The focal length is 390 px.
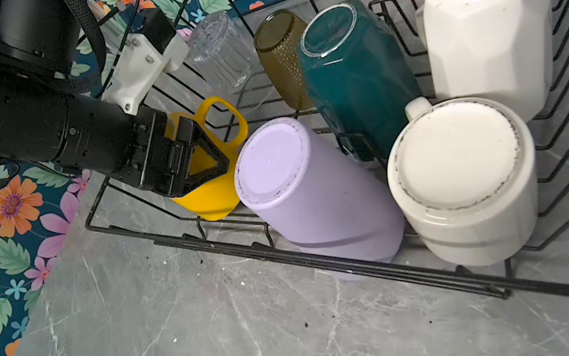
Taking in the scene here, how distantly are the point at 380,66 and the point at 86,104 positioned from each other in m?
0.233

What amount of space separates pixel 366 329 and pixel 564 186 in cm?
18.2

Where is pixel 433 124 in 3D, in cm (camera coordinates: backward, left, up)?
(-24.9, -9.4, 3.1)

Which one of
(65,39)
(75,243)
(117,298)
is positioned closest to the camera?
(65,39)

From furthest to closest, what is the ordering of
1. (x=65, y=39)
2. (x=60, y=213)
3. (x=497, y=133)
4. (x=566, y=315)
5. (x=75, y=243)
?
(x=60, y=213)
(x=75, y=243)
(x=65, y=39)
(x=566, y=315)
(x=497, y=133)

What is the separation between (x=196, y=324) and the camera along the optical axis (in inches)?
16.94

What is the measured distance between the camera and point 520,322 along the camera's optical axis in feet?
0.873

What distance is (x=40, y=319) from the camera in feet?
2.034

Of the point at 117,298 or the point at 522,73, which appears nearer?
the point at 522,73

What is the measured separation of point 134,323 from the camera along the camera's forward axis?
48.8 cm

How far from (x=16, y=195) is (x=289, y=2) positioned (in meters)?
0.578

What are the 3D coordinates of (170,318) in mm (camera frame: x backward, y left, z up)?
(-457, 136, -158)

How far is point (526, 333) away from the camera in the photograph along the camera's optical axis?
0.855 feet

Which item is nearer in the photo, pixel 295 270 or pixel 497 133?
pixel 497 133

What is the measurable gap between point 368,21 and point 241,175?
5.47 inches

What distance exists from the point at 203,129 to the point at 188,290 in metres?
0.186

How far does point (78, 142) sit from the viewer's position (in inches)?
12.21

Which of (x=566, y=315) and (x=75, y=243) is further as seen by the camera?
(x=75, y=243)

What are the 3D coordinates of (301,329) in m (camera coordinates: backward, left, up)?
(-0.355, -0.017, -0.133)

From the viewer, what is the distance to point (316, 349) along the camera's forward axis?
338 millimetres

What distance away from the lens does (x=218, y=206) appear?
0.436 meters

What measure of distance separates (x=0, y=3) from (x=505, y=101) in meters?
0.339

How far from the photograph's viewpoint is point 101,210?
66.0 cm
